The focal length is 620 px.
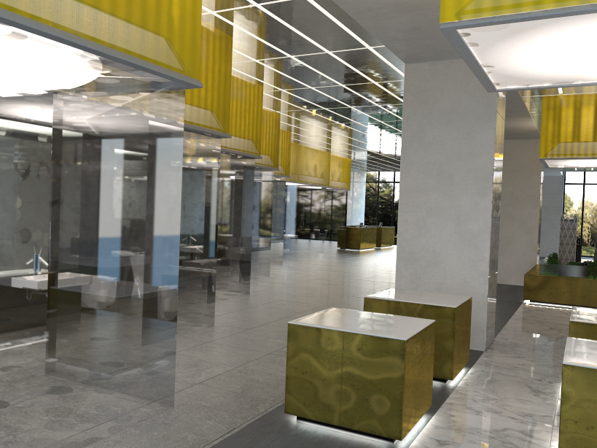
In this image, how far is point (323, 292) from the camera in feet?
64.1

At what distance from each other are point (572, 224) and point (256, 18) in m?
14.2

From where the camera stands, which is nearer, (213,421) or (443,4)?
(443,4)

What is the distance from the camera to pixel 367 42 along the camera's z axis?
13.3 meters

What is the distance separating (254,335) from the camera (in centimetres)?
1216

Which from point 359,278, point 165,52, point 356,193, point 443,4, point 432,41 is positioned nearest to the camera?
point 443,4

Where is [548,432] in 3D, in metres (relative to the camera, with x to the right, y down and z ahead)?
(2.75, 2.38, 8.02)

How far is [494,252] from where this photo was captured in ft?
43.0

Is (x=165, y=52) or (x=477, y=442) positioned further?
(x=477, y=442)

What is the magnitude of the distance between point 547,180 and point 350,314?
41376 millimetres

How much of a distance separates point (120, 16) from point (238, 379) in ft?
17.3

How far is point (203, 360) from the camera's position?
9786 millimetres

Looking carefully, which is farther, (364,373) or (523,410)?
(523,410)

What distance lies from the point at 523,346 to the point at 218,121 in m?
7.23

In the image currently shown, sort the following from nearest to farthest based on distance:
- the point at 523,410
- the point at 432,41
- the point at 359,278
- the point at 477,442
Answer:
the point at 477,442
the point at 523,410
the point at 432,41
the point at 359,278

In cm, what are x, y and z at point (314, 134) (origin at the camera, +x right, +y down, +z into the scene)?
(64, -403, 2906)

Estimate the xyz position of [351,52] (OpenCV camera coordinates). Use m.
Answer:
(1.10, -3.71, 14.10)

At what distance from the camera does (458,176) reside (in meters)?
12.6

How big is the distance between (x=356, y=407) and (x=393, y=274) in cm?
2002

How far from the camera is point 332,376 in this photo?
7116mm

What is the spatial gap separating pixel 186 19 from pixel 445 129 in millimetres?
6889

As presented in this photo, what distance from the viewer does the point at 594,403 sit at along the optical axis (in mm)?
6257

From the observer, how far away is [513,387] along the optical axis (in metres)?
9.96
